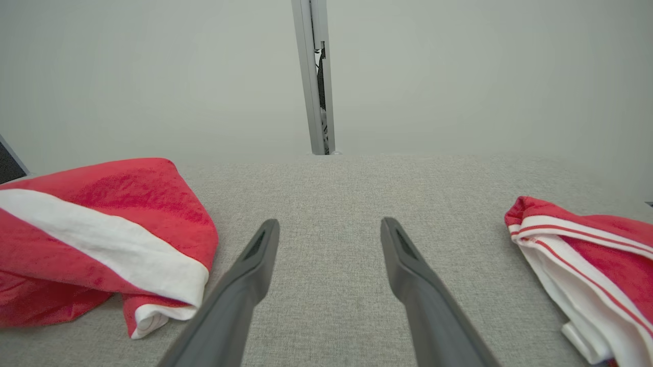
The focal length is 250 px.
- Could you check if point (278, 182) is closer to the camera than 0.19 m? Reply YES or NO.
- NO
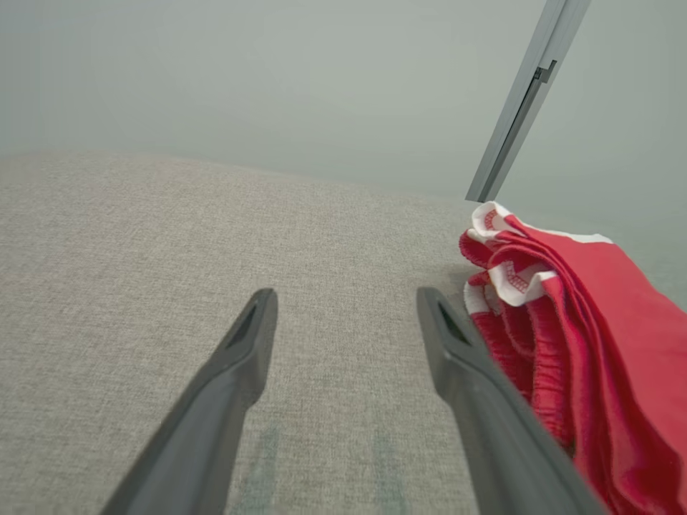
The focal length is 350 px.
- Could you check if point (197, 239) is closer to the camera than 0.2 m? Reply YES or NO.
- NO
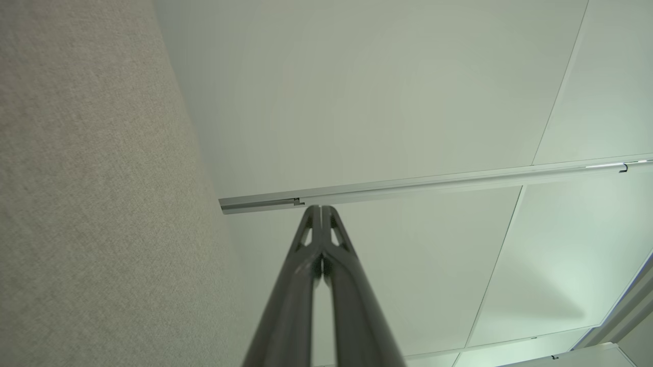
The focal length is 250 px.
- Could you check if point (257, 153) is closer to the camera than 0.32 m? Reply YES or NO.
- NO
